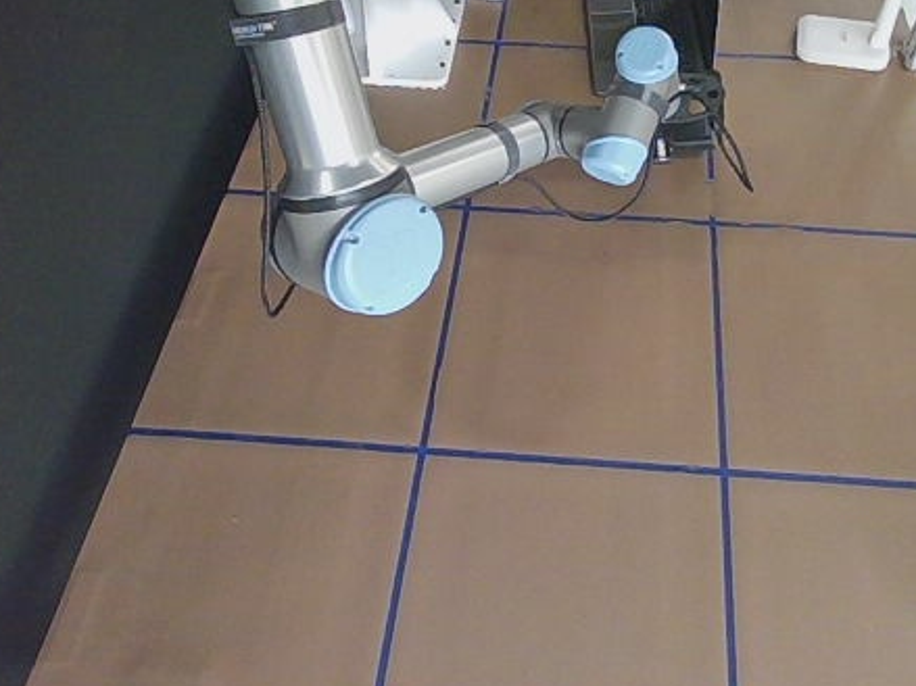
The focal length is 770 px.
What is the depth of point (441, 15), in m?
1.446
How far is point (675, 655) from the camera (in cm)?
88.7
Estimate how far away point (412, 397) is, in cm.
106.6
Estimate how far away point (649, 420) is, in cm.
105.0
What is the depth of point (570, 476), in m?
1.003
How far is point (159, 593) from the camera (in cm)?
92.3
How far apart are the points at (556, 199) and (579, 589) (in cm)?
59.0
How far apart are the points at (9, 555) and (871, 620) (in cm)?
106.4
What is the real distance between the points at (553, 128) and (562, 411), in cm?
38.6
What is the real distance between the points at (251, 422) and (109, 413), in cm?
27.9
